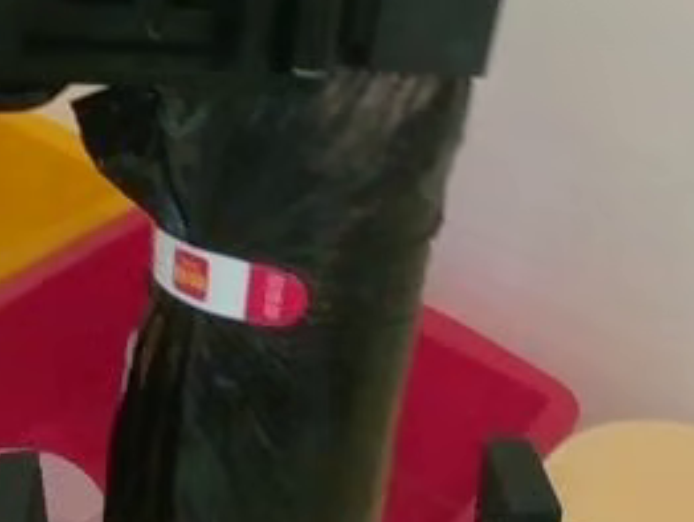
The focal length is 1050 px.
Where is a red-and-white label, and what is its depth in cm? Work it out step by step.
Location: (231, 282)
Opposite edges: (152, 262), (306, 311)
Size in pixels = √((306 - 152)² + (311 - 262)²) = 162 px
Physical size ≈ 2.8 cm
Distance = focal length · physical size / size in pixels = 1050 · 2.8 / 162 = 18.1 cm
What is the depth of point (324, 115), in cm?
15.4
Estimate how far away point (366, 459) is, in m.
0.186
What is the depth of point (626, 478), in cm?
34.3
